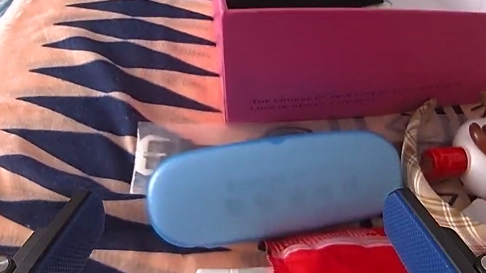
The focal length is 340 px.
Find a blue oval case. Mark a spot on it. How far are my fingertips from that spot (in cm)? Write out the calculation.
Where the fingertips would meet: pixel (244, 183), depth ≈ 13.1 cm
Blue oval case: pixel (253, 190), depth ≈ 17.5 cm
Ahead = object depth - fingertip depth = 17.5 - 13.1 = 4.4 cm
Right of the fingertips ≈ 0.5 cm
Down from the fingertips ≈ 1.5 cm
Distance = sqrt(ahead^2 + right^2 + down^2) = sqrt(4.4^2 + 0.5^2 + 1.5^2) = 4.7 cm
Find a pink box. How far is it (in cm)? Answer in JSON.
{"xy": [462, 28], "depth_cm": 19.3}
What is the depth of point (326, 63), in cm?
20.7
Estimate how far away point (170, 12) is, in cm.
34.7
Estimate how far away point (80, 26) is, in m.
0.335
